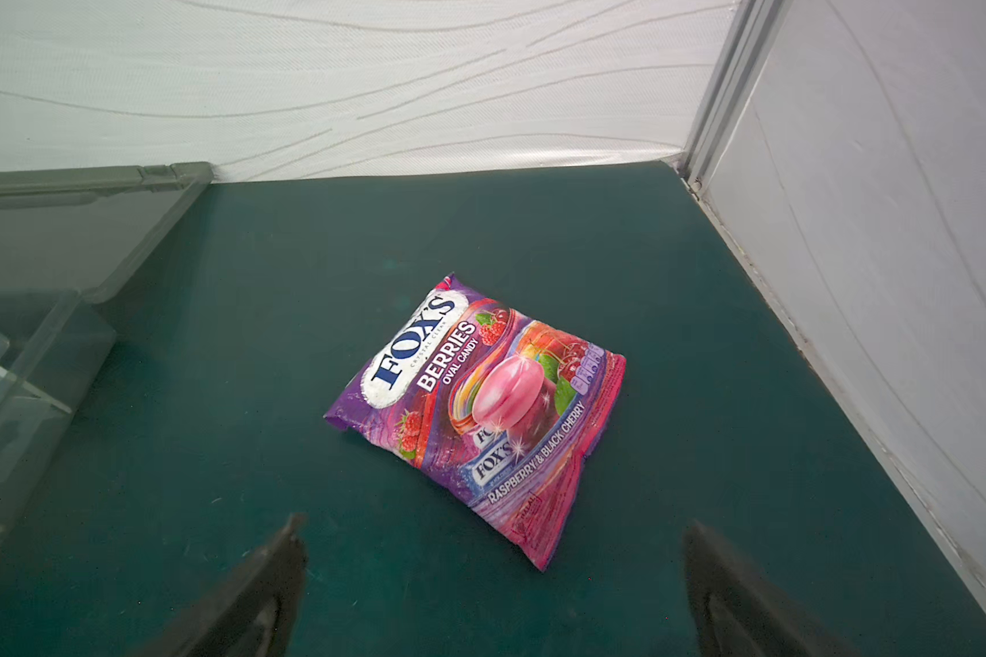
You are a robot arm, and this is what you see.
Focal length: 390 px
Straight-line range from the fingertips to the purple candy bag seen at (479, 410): 13.1 centimeters.
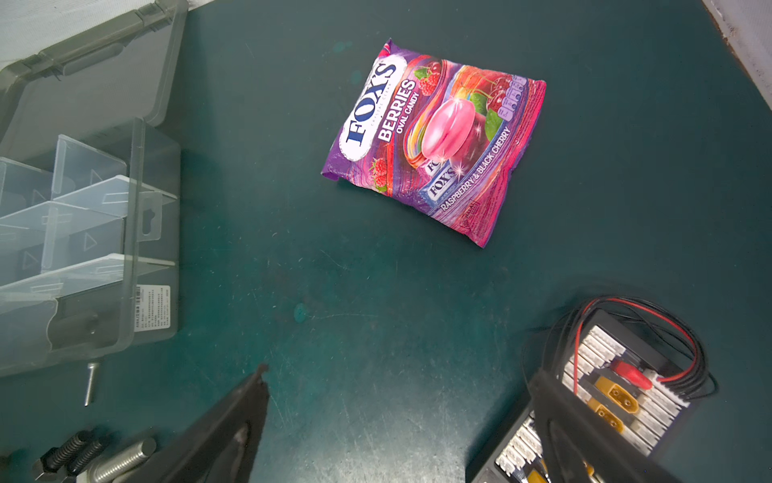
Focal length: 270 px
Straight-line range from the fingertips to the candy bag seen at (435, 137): 16.9 centimeters.
